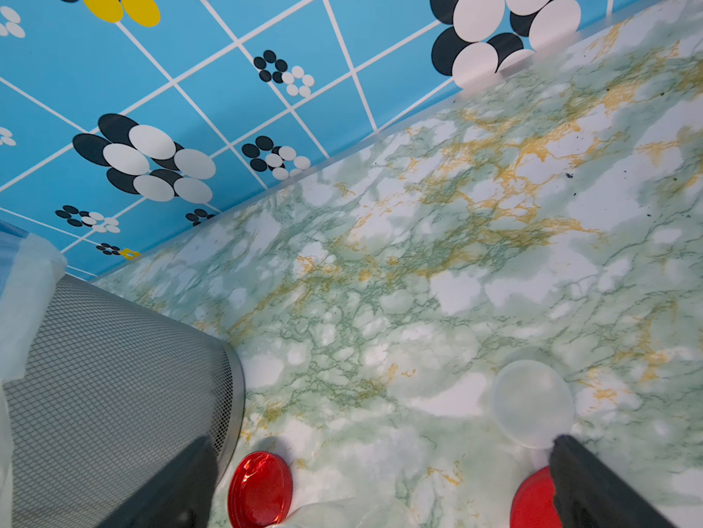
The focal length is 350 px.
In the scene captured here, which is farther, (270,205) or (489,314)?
(270,205)

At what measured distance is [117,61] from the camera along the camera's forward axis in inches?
16.38

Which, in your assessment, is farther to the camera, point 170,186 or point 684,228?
point 170,186

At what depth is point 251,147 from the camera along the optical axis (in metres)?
0.504

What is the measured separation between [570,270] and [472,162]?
0.485ft

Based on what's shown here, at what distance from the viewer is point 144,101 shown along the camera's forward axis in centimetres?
45.4

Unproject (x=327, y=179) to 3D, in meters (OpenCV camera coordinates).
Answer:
(-0.029, -0.107, 0.465)

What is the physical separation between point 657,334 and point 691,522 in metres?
0.101

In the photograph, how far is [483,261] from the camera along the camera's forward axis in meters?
0.308

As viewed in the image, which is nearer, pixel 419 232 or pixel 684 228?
pixel 684 228

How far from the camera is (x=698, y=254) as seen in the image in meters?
0.230

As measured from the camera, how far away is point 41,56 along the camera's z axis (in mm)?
413

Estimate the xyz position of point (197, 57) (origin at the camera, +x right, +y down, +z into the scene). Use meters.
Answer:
(-0.176, -0.222, 0.407)

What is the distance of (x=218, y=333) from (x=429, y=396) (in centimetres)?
28.5

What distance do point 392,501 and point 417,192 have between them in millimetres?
273

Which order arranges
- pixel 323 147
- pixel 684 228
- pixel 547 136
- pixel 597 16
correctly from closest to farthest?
pixel 684 228 → pixel 547 136 → pixel 597 16 → pixel 323 147

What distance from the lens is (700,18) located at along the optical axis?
296mm

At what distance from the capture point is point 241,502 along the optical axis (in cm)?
33.0

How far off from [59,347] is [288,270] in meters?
0.225

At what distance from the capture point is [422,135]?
409 millimetres

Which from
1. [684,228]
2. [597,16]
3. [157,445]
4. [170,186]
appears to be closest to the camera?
[684,228]

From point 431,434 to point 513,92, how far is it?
33.9 cm

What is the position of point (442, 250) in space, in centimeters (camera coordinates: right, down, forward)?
(9.1, -1.3, 33.5)
